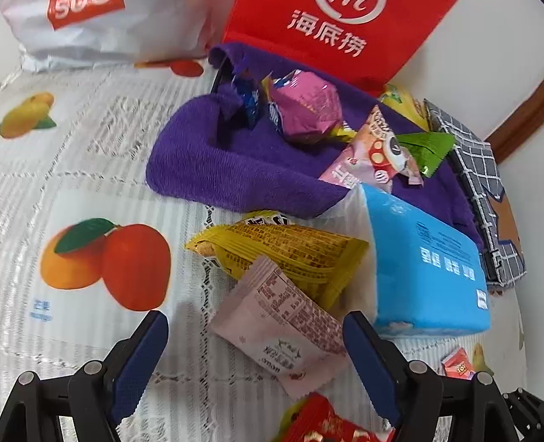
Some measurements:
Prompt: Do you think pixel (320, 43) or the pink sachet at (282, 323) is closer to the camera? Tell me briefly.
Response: The pink sachet at (282, 323).

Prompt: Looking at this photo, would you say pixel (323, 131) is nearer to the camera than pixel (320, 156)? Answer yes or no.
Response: yes

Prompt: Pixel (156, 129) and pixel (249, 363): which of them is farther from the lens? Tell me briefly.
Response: Pixel (156, 129) is the more distant one.

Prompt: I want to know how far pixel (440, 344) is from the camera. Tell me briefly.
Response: It's roughly 18.7 cm from the lens.

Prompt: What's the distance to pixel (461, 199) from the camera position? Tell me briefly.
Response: Depth: 27.9 cm.

